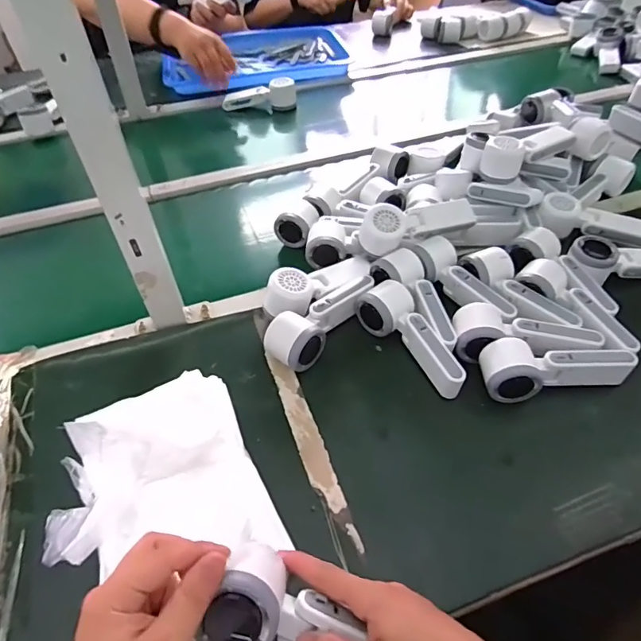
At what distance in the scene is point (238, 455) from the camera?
1.540 ft

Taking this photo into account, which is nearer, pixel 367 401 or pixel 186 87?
pixel 367 401

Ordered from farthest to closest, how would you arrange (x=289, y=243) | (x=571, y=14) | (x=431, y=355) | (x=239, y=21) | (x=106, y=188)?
(x=239, y=21)
(x=571, y=14)
(x=289, y=243)
(x=431, y=355)
(x=106, y=188)

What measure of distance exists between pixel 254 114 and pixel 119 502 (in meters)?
0.941

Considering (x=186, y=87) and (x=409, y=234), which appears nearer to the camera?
(x=409, y=234)

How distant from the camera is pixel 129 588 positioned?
28.3 cm

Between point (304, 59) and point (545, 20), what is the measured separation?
73.6 cm

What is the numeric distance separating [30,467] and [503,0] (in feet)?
6.163

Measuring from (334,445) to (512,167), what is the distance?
50.2cm

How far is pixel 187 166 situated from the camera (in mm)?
1167

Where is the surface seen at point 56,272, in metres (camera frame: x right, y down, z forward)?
(-1.006, -0.183, 1.831)

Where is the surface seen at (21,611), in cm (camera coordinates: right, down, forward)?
(-25.8, 25.2, 41.6)

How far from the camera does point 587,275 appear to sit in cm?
61.2

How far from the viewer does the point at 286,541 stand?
0.419 metres

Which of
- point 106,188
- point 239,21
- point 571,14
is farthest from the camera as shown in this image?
point 239,21

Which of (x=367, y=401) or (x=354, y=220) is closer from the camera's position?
(x=367, y=401)

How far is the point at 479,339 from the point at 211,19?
111.1 centimetres

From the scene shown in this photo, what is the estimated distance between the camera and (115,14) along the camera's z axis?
0.958 m

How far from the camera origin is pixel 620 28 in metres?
1.189

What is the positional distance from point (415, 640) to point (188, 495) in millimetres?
229

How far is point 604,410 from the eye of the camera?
21.35 inches

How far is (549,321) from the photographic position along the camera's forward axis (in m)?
0.581

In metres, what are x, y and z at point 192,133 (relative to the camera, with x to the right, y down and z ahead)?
(-0.300, -0.437, 1.123)
